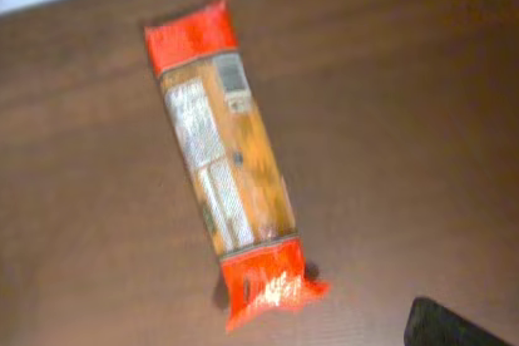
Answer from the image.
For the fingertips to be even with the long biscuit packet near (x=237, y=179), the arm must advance 24.7 cm.
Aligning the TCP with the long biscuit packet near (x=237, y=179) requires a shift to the right.
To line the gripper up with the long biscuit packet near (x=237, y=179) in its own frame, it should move 3.1 cm right and 8.3 cm down.
